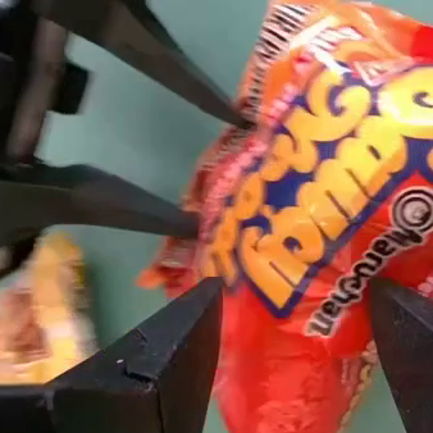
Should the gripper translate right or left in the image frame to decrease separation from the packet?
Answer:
right
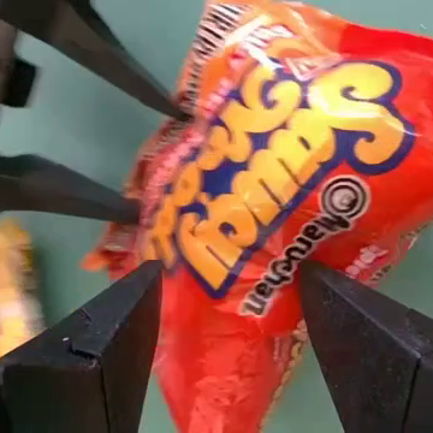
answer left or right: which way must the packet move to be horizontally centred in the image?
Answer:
left
